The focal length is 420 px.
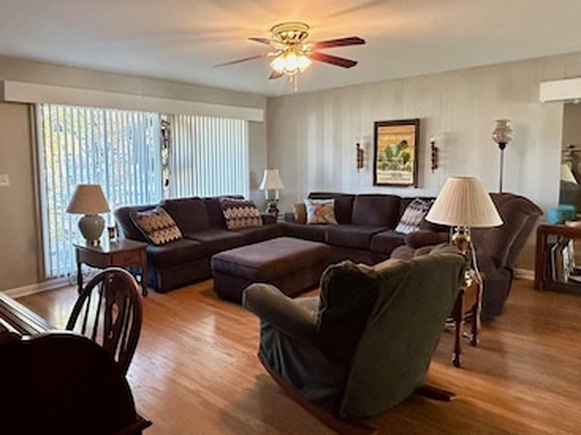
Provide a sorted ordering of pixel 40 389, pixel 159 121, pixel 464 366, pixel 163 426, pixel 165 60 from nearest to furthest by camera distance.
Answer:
pixel 40 389
pixel 163 426
pixel 464 366
pixel 165 60
pixel 159 121

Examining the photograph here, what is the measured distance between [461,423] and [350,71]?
396 centimetres

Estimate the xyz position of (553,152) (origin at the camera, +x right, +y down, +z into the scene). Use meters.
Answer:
(2.72, -0.71, 4.79)

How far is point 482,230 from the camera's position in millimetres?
3980

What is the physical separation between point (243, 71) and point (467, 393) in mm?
3869

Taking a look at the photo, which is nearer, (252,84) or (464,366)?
(464,366)

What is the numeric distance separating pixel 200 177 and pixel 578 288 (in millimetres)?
4484

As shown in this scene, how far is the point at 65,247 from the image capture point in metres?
4.42

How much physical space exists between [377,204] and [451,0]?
3021mm

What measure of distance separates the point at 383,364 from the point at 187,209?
11.4 feet

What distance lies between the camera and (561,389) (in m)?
2.74

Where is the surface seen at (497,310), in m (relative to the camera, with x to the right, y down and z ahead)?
(1.71, 0.77, 3.85)

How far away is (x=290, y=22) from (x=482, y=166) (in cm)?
321

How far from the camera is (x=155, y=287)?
431cm

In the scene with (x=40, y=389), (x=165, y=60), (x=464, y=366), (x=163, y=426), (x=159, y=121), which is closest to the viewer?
(x=40, y=389)

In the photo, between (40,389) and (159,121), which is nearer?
(40,389)

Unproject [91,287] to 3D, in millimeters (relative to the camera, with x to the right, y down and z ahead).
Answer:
(-856, 294, 1691)

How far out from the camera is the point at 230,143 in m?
6.35

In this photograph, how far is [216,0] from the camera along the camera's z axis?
2.58 metres

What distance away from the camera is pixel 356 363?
6.96 ft

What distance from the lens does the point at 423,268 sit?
2.08m

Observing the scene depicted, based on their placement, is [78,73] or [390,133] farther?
[390,133]

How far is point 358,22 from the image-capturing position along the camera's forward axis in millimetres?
3199
